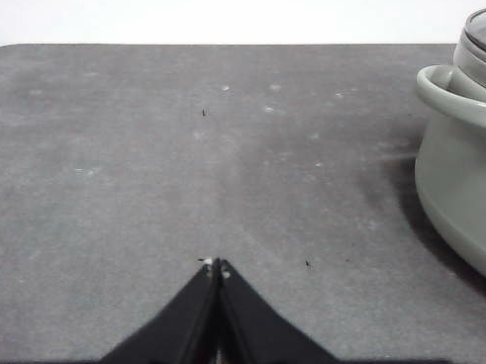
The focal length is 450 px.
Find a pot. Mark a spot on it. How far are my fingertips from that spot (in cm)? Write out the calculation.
Where the fingertips would meet: at (216, 275), depth ≈ 13.3 cm
Pot: at (470, 168), depth ≈ 26.3 cm
Forward = object depth - fingertip depth = 26.3 - 13.3 = 13.0 cm
Right of the fingertips ≈ 14.8 cm
Down from the fingertips ≈ -3.6 cm
Total distance = sqrt(forward^2 + right^2 + down^2) = sqrt(13.0^2 + 14.8^2 + (-3.6)^2) = 20.0 cm
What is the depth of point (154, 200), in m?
0.37
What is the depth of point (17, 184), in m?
0.39
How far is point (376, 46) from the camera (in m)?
0.72
